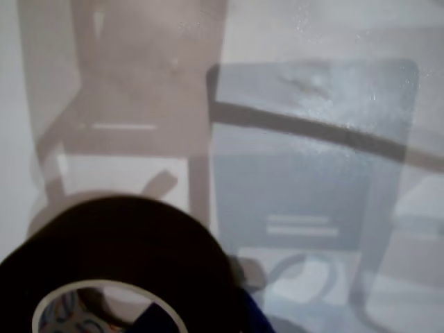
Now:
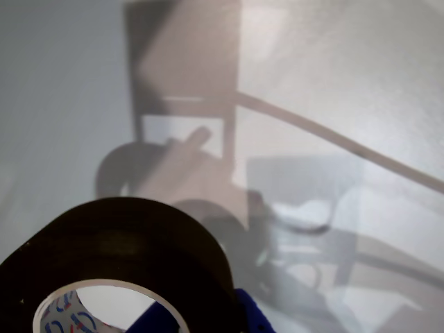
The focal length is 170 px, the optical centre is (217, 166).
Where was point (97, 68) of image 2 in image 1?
out of view
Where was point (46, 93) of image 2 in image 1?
out of view
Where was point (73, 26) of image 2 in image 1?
out of view
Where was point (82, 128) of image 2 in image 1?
out of view
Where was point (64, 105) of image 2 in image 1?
out of view
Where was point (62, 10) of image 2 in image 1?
out of view
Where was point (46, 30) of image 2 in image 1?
out of view
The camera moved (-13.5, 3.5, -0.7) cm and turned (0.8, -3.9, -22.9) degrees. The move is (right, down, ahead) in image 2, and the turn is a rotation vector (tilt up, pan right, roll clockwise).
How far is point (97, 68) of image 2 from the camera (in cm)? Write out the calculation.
Match in image 1: out of view, so can't triangulate
Estimated depth ≈ 13.1 cm
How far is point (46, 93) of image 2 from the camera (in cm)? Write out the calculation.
Match in image 1: out of view, so can't triangulate
Estimated depth ≈ 15.0 cm
